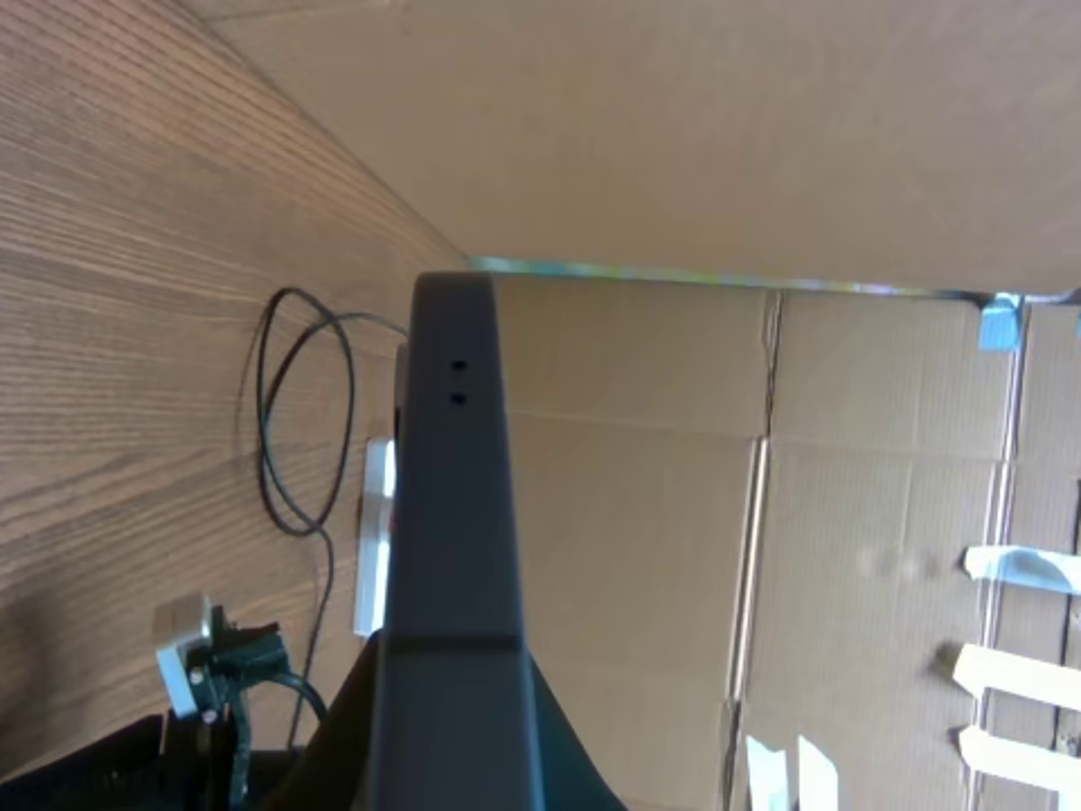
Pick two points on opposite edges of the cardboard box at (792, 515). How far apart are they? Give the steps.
Real size ≈ 65.2 cm
Edges: (782, 746), (803, 294)
Size in pixels = sqrt((803 - 782)^2 + (746 - 294)^2) = 452 px
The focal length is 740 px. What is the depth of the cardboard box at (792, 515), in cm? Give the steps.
Distance from the camera = focal length * real size / size in pixels = 740 * 65.2 / 452 = 106.7 cm
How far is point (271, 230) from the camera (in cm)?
53.1
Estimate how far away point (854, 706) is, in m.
1.025
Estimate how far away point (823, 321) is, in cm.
104.6
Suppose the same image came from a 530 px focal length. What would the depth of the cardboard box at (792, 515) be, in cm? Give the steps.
Distance from the camera = focal length * real size / size in pixels = 530 * 65.2 / 452 = 76.5 cm
